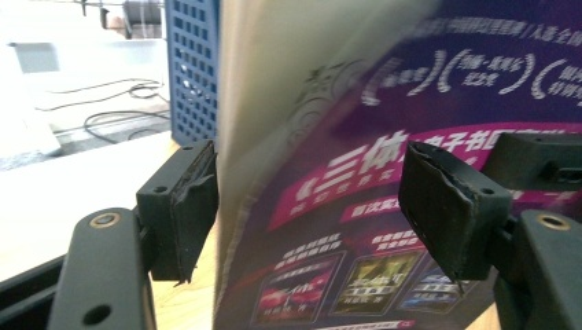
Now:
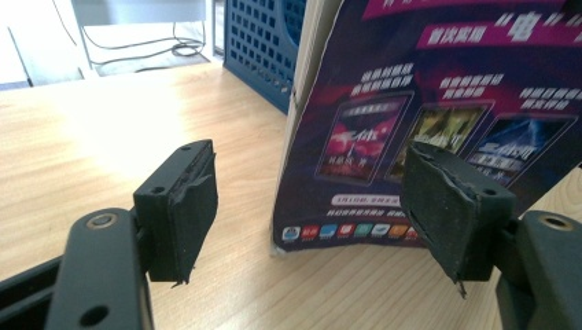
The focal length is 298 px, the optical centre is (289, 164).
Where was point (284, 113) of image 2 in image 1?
hidden
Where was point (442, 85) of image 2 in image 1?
[375, 241]
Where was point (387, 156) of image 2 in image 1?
[328, 298]
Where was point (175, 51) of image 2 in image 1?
[132, 93]
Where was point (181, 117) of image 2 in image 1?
hidden
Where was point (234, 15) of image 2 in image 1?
[178, 91]
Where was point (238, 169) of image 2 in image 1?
hidden
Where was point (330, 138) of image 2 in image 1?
[260, 300]
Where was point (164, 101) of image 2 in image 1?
[101, 190]
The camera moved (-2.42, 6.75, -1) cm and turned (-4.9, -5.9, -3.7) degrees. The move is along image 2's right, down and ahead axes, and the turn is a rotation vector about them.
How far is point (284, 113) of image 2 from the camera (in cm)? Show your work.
Match in image 1: hidden, so can't triangulate
Depth ≈ 39.0 cm
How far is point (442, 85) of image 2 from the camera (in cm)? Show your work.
Match in image 1: (375, 241)
Lens distortion: small
Corrected for the turn = (375, 241) rotated by (4.9, 5.9, 3.7) degrees = (403, 223)
Parallax in y = 223 - 85 = 138 px
Pixels from centre = 223 - 164 = 59 px
Depth = (focal length × move down - pixels from centre × move ahead) / parallax = (298 × 6.75 - 59 × (-1)) / 138 = (2011.5 - (-59)) / 138 = 2070.5 / 138 = 15.0 cm
